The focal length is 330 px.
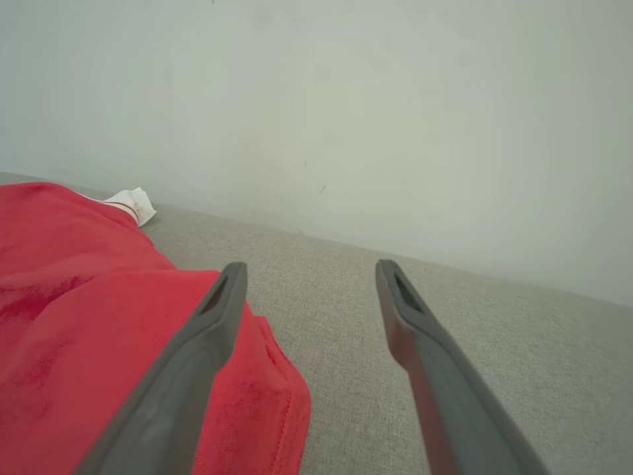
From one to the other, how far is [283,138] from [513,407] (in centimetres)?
45.3

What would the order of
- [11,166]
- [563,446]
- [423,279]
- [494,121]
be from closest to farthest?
1. [563,446]
2. [423,279]
3. [494,121]
4. [11,166]

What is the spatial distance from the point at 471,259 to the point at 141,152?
1.977 feet

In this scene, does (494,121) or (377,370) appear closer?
(377,370)

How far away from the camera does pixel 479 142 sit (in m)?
0.446

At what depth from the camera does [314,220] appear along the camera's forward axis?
0.561m

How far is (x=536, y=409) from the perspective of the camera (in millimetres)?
203

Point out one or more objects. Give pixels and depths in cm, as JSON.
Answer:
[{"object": "red garment", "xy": [32, 316], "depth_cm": 20.2}]

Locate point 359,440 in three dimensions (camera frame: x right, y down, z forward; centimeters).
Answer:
(2.5, 11.8, 17.6)

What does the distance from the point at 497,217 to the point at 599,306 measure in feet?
0.597

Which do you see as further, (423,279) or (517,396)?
(423,279)

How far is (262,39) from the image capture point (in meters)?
0.464

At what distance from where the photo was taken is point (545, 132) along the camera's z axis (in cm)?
42.0

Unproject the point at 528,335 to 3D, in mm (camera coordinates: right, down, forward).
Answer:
(189, 87, 271)

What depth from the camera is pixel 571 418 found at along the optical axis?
199 mm

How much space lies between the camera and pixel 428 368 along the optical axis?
6.9 centimetres

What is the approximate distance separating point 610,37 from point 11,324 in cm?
62.8

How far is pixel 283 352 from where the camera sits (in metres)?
0.225
